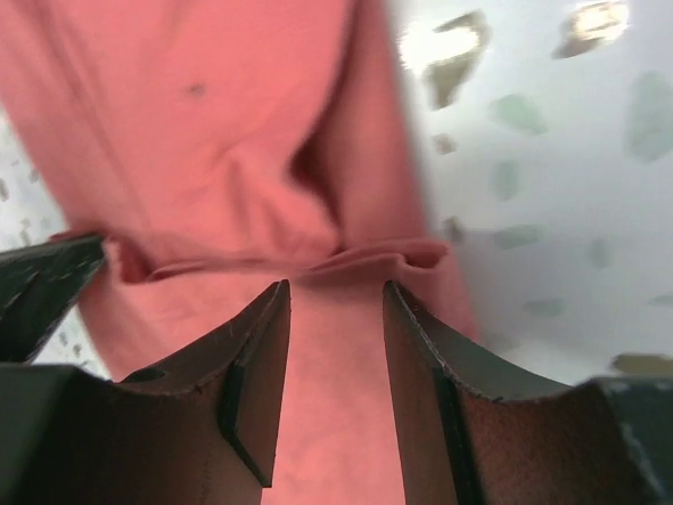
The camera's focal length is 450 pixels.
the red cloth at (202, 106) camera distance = 17.2 centimetres
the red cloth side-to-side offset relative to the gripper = 5.2 centimetres left
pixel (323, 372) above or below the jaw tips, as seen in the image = below
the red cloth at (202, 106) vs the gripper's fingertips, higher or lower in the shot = higher
